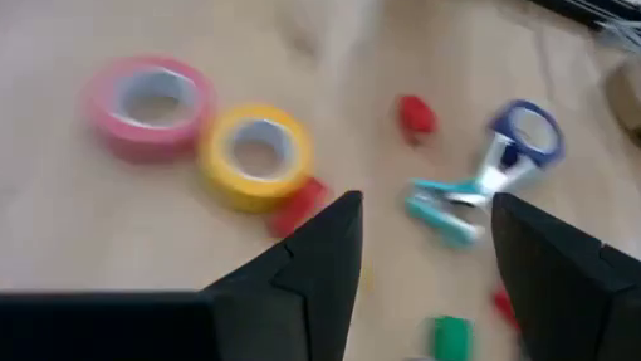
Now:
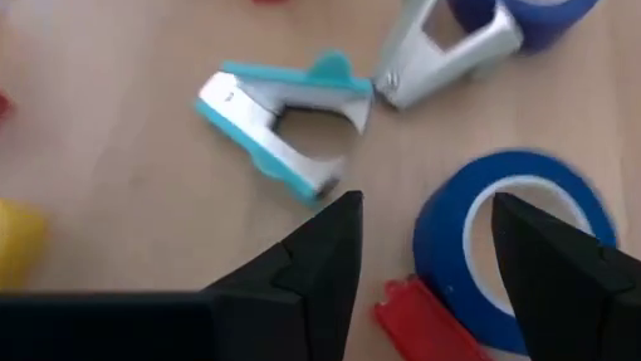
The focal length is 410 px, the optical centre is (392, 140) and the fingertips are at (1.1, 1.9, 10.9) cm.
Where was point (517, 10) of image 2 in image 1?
[532, 156]
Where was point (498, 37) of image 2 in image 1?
[527, 168]
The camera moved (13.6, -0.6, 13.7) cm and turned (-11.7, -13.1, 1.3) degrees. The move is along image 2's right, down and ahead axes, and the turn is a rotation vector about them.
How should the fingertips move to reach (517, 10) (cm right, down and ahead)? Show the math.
Same point in image 1: (532, 156)
Lens distortion: small
Corrected for the turn = (532, 156) rotated by (11.7, 13.1, -1.3) degrees = (651, 63)
Disparity in x = 651 - 517 = 134 px
Pixels from centre = 651 - 392 = 259 px
Depth = (focal length × move right - pixels from centre × move ahead) / disparity = (410 × 13.6 - 259 × 13.7) / 134 = (5576 - 3548.3) / 134 = 2027.7 / 134 = 15.1 cm
Right of the camera = (x - centre x) × depth / focal length = (517 - 392) × 15.1 / 410 = 4.6 cm
Down from the camera = (y - centre y) × depth / focal length = (10 - 140) × 15.1 / 410 = -4.8 cm
From the fingertips = (right, down, depth) - fingertips = (4.6, -4.8, 15.1) - (1.1, 1.9, 10.9) = (3.5, -6.7, 4.2) cm
Between the fingers? no
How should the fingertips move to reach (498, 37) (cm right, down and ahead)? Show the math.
Same point in image 1: (527, 168)
Lens distortion: small
Corrected for the turn = (527, 168) rotated by (11.7, 13.1, -1.3) degrees = (643, 77)
Disparity in x = 643 - 498 = 145 px
Pixels from centre = 643 - 392 = 251 px
Depth = (focal length × move right - pixels from centre × move ahead) / disparity = (410 × 13.6 - 251 × 13.7) / 145 = (5576 - 3438.7) / 145 = 2137.3 / 145 = 14.7 cm
Right of the camera = (x - centre x) × depth / focal length = (498 - 392) × 14.7 / 410 = 3.8 cm
Down from the camera = (y - centre y) × depth / focal length = (37 - 140) × 14.7 / 410 = -3.7 cm
From the fingertips = (right, down, depth) - fingertips = (3.8, -3.7, 14.7) - (1.1, 1.9, 10.9) = (2.7, -5.6, 3.8) cm
Between the fingers? no
